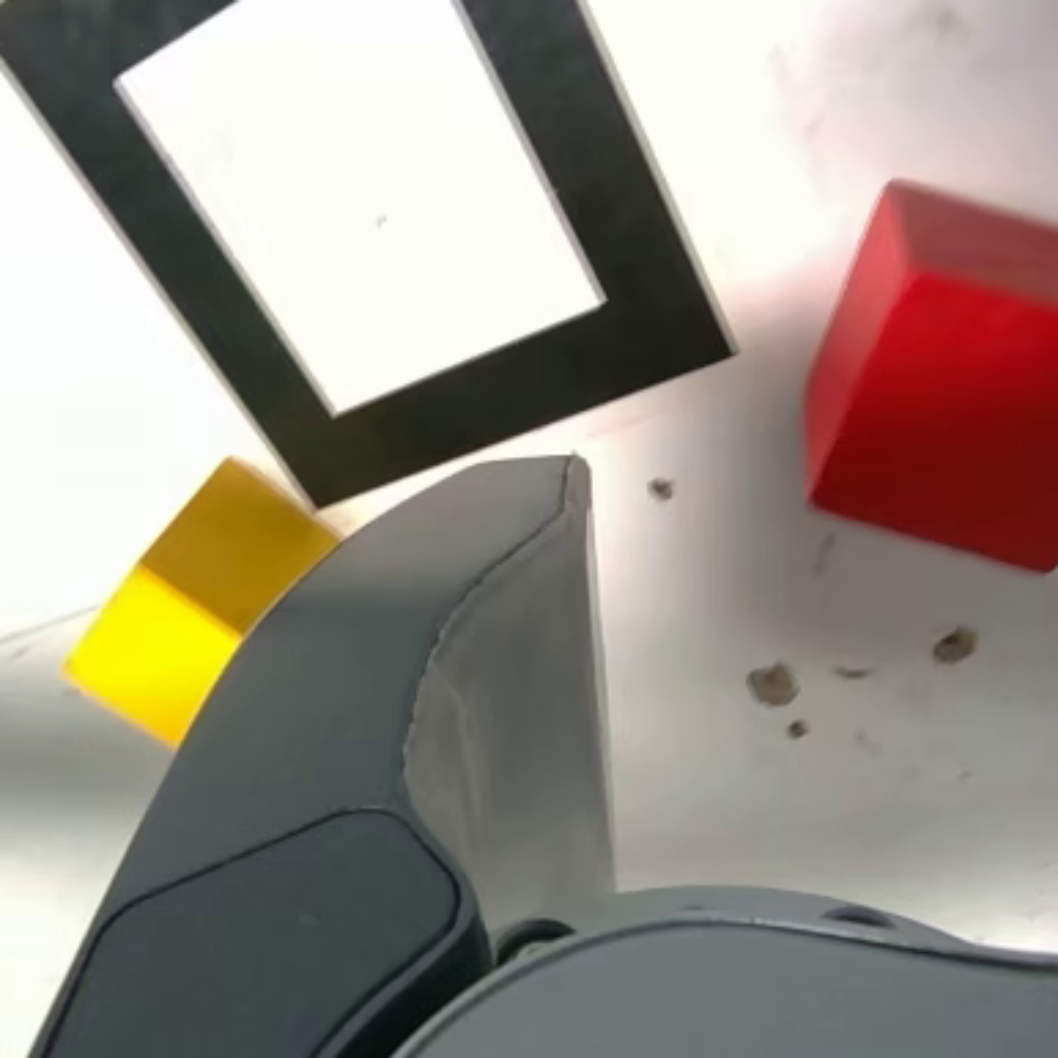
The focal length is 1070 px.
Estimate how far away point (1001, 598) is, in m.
0.216
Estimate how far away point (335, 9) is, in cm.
17.1
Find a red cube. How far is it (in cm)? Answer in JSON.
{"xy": [1001, 352], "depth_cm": 14.5}
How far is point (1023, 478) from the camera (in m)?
0.155
